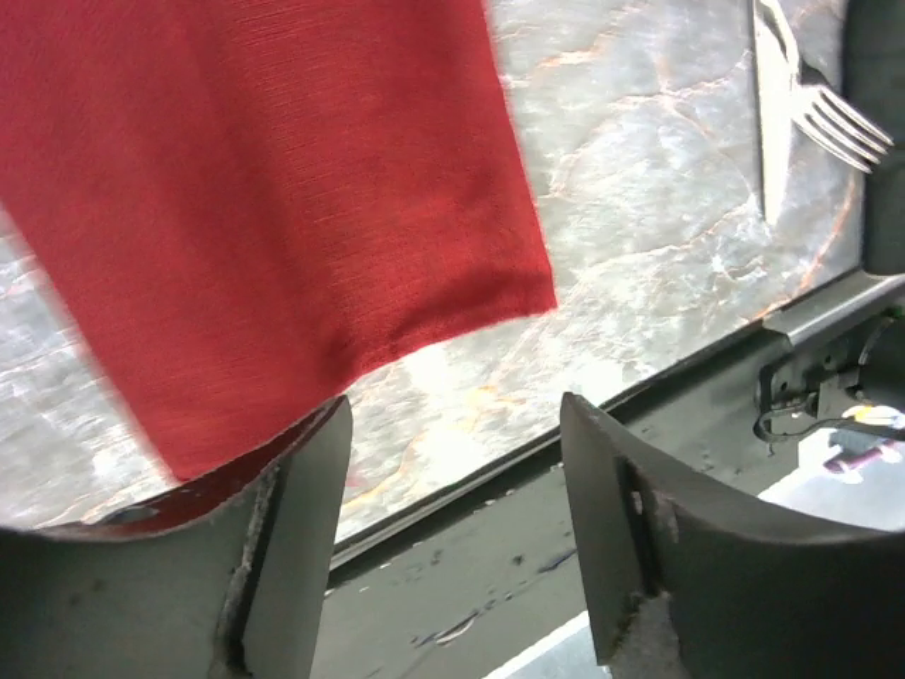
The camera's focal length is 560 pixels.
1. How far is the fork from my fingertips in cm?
28.1
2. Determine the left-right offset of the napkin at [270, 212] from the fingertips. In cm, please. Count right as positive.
-6.4
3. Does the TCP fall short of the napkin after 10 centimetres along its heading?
no
